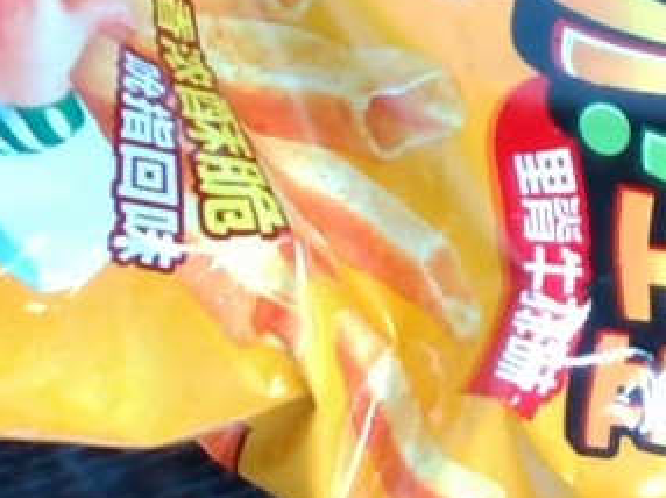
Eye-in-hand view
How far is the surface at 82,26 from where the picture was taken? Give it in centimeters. That's 23.8 cm.
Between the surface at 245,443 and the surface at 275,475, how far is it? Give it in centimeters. Close to 1.0 cm.
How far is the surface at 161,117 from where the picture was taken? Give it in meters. Its depth is about 0.239 m.
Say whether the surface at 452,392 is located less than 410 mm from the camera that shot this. yep
